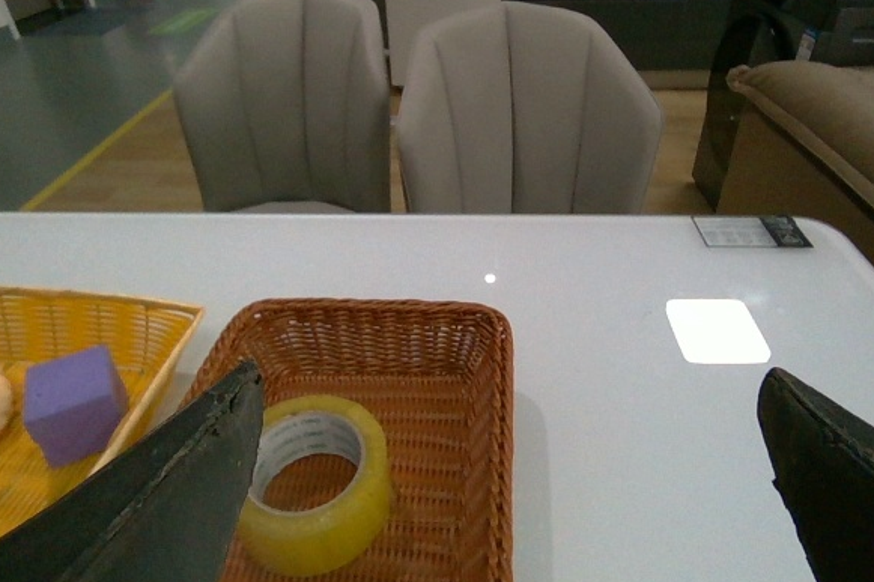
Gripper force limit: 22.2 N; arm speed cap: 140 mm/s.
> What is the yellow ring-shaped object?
It is a roll of packing tape.
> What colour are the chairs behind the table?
Greyish beige
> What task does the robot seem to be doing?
Moving items between baskets
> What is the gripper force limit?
22.2 N
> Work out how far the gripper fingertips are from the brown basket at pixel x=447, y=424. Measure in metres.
0.408
